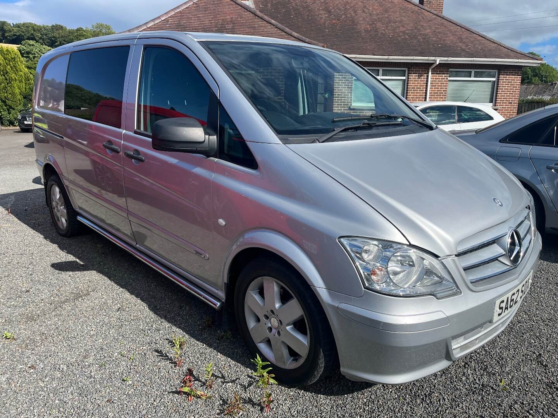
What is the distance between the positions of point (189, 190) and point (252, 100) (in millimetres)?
692

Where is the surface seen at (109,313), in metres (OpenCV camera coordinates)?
(-1.31, 0.80, 3.30)

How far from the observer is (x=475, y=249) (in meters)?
2.08

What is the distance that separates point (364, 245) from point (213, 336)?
4.95ft

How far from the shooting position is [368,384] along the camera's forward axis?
2.51 meters

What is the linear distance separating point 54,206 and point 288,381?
386 centimetres

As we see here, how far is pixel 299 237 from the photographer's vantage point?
210 cm

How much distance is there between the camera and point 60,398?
7.82ft

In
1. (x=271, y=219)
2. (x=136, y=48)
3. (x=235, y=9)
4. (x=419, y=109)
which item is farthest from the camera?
(x=235, y=9)

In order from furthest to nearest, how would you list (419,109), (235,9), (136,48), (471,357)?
(235,9), (419,109), (136,48), (471,357)

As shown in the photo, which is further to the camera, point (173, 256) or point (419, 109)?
point (419, 109)

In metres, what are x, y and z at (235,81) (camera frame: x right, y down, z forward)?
(-0.27, -0.78, 2.62)

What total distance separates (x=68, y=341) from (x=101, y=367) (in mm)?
440

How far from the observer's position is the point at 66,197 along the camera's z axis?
4590 mm

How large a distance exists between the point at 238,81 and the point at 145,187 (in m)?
1.05

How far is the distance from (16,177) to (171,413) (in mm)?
8381

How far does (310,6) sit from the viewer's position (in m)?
19.0

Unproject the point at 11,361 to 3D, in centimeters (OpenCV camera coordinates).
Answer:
(-169, 97, 272)

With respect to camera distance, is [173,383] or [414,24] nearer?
[173,383]

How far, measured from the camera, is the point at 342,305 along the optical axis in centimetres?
197

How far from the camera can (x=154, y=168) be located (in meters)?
2.98

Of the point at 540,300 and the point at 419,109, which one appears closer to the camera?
the point at 540,300

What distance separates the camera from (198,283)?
2908 millimetres
